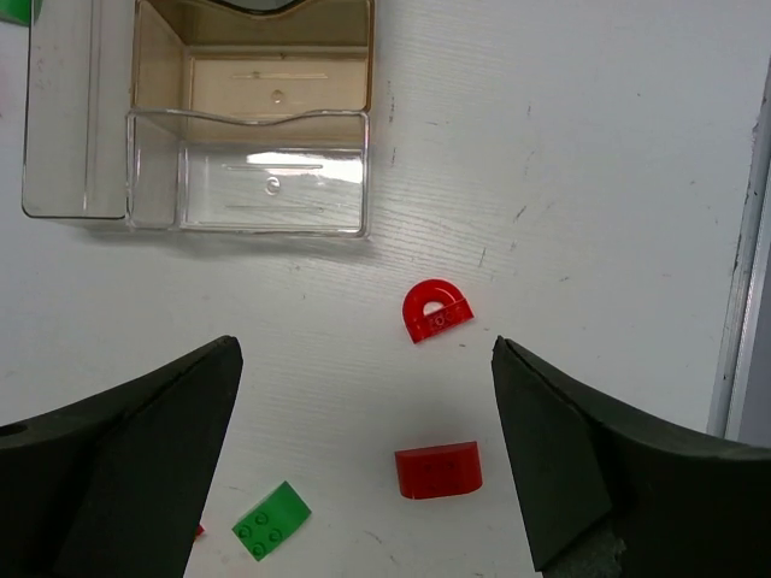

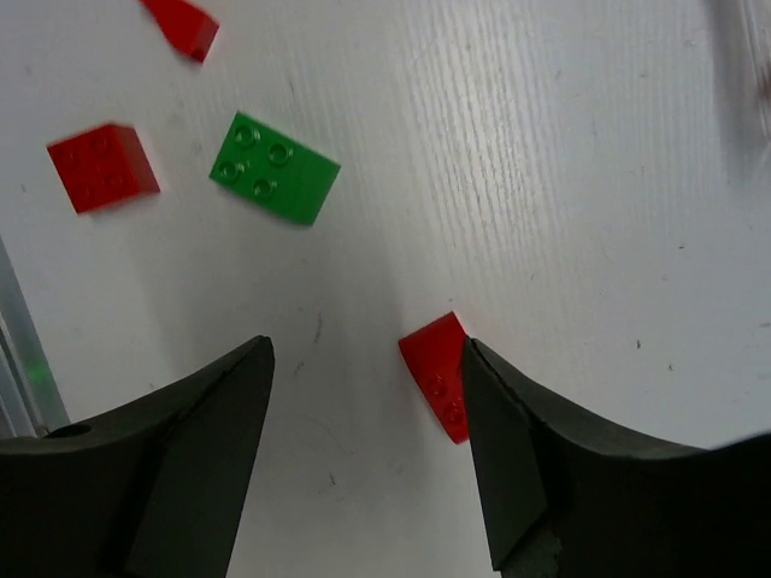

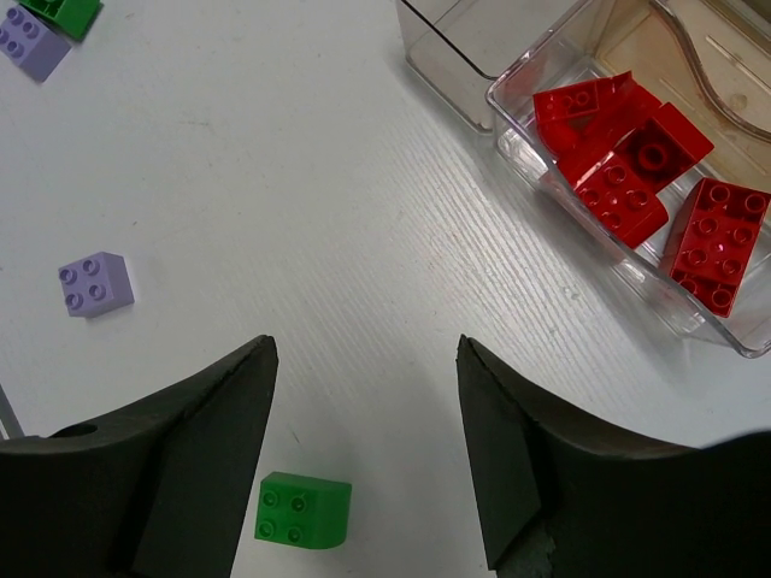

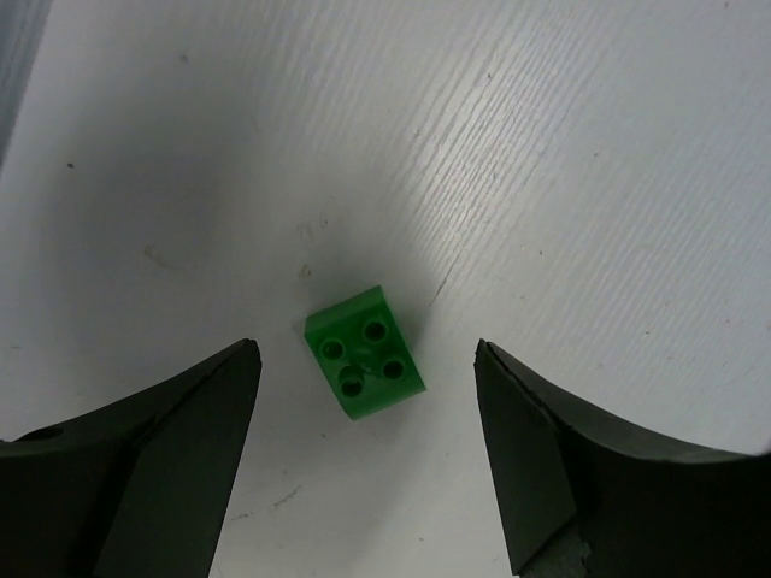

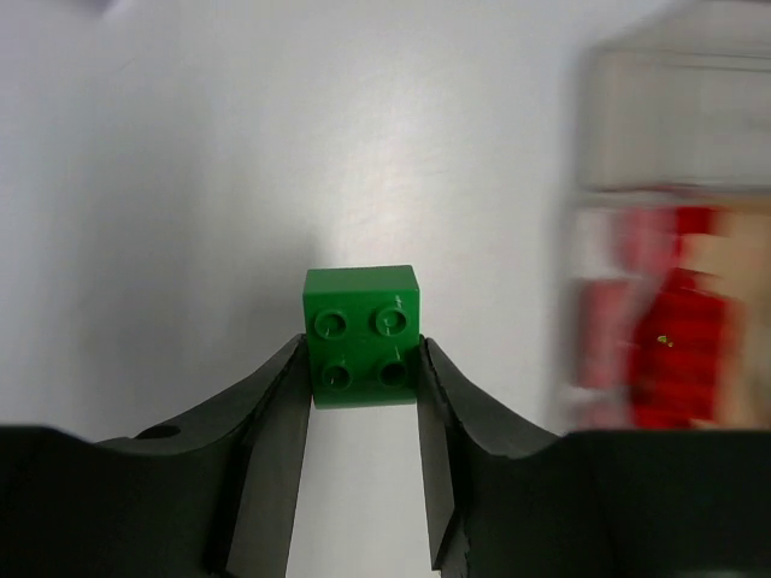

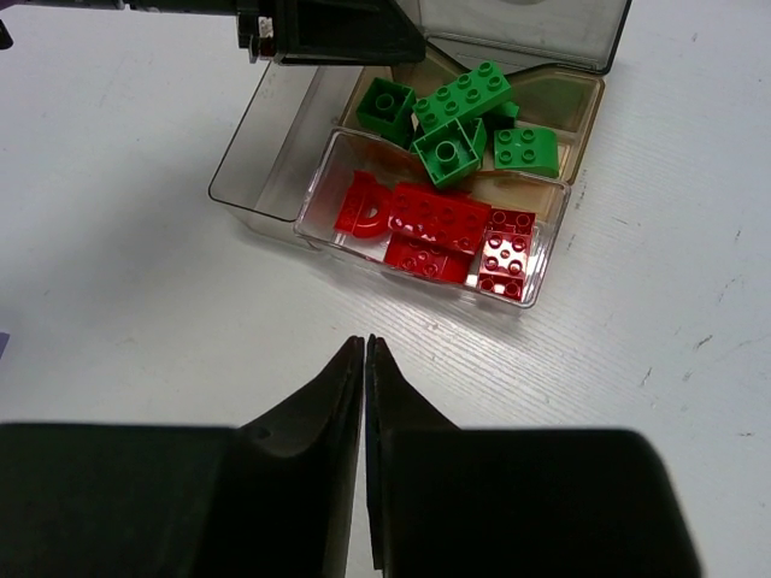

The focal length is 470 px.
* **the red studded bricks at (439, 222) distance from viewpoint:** 311 mm
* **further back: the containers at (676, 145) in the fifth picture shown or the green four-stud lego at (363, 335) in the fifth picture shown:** the containers
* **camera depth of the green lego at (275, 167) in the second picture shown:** 202 mm
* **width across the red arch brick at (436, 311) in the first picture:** 48 mm
